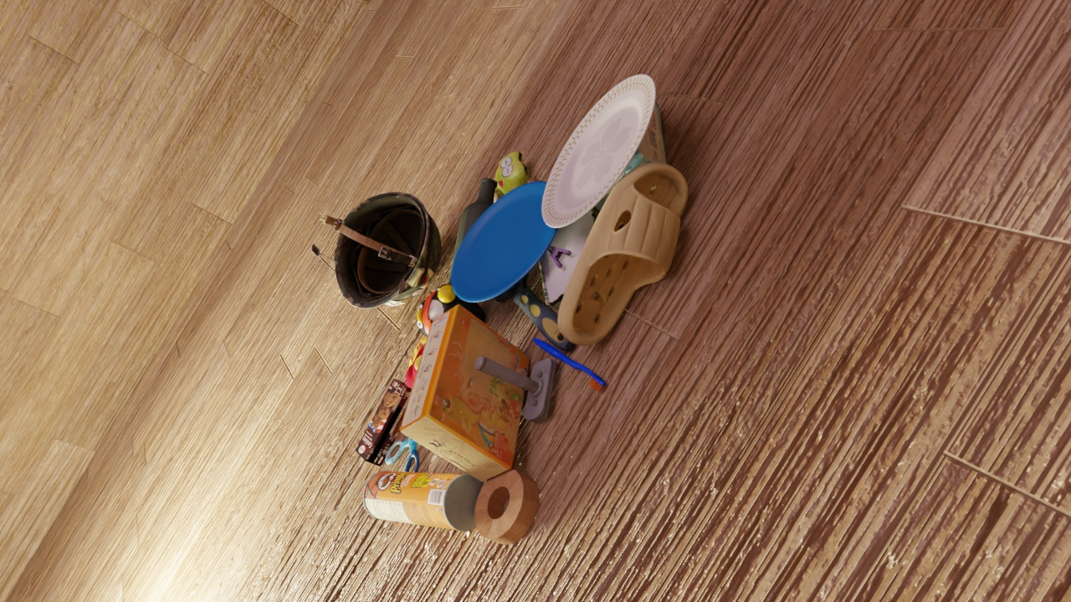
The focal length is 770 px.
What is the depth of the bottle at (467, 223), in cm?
131.2
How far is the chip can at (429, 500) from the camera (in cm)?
109.9
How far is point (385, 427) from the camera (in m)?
1.304
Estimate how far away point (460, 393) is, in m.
1.010
